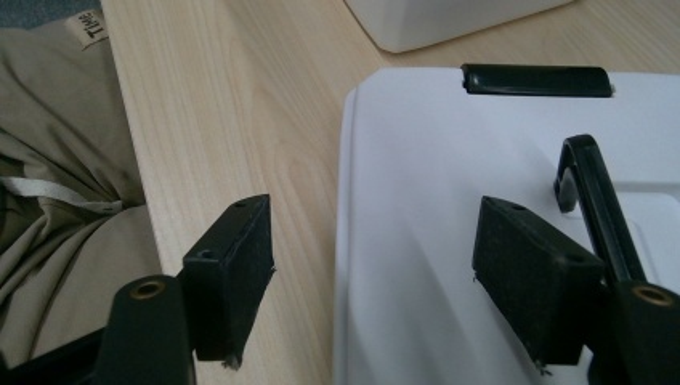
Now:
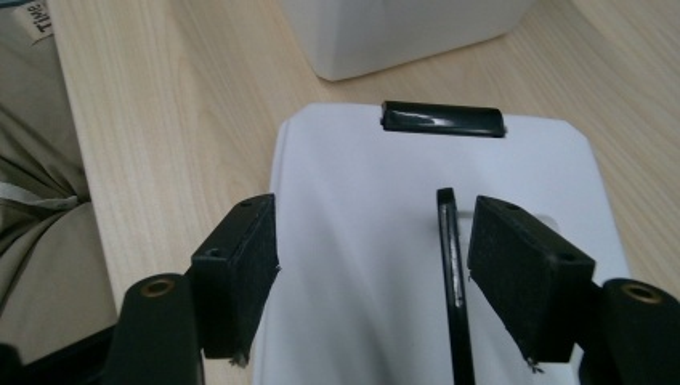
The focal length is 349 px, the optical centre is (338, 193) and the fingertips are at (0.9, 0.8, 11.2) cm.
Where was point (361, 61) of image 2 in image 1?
[428, 31]
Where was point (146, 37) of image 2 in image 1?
[196, 20]
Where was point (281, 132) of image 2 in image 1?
[348, 101]
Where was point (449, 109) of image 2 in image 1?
[543, 70]
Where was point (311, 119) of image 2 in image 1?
[383, 85]
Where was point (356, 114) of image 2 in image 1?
[434, 78]
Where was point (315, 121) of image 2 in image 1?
[387, 87]
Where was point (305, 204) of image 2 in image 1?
[378, 179]
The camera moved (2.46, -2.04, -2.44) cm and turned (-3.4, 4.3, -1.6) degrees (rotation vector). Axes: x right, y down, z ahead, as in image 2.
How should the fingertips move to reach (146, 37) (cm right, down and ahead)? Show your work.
Match in image 1: (196, 20)
Lens distortion: small
Without the rotation = (196, 20) rotated by (3.4, -4.3, 1.6) degrees = (165, -18)
Disparity in y = -18 − 37 = -55 px
Pixels from centre = -18 − 193 = -211 px
Depth = (focal length × move down − pixels from centre × move ahead) ÷ disparity = (349 × (-2.04) − (-211) × (-2.44)) ÷ (-55) = (-711.96 − 514.84) ÷ (-55) = -1226.8 ÷ (-55) = 22.3 cm
Right of the camera ≈ -12.4 cm
Down from the camera ≈ -10.1 cm
Offset = (right, down, depth) − fingertips = (-12.4, -10.1, 22.3) − (0.9, 0.8, 11.2) = (-13.3, -10.9, 11.1) cm
Between the fingers? no
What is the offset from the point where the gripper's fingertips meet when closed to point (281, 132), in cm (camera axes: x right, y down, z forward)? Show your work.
Match in image 1: (348, 101)
Lens distortion: small
Without the rotation = (348, 101) rotated by (3.4, -4.3, 1.6) degrees = (325, 78)
Disparity in y = 78 − 132 = -54 px
Pixels from centre = 78 − 193 = -115 px
Depth = (focal length × move down − pixels from centre × move ahead) ÷ disparity = (349 × (-2.04) − (-115) × (-2.44)) ÷ (-54) = (-711.96 − 280.6) ÷ (-54) = -992.56 ÷ (-54) = 18.4 cm
Right of the camera = (x − centre x) × depth ÷ focal length = (281 − 338) × 18.4 ÷ 349 = -3.0 cm
Down from the camera = (y − centre y) × depth ÷ focal length = (132 − 193) × 18.4 ÷ 349 = -3.2 cm
Offset = (right, down, depth) − fingertips = (-3.0, -3.2, 18.4) − (0.9, 0.8, 11.2) = (-3.9, -4.0, 7.2) cm
Between the fingers? no
